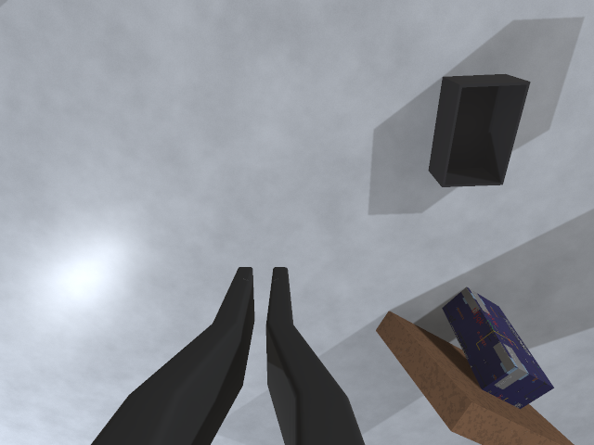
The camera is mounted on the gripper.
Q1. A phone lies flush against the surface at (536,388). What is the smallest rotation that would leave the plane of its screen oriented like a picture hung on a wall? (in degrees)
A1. 90

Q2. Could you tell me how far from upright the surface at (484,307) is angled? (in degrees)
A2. 0

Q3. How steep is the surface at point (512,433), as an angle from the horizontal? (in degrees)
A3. 19

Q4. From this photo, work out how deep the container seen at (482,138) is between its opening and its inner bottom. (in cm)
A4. 3.8

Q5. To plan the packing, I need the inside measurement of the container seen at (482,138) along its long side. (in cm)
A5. 8.5

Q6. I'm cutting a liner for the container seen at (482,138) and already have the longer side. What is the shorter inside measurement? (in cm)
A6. 5.1

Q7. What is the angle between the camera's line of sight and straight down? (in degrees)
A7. 30

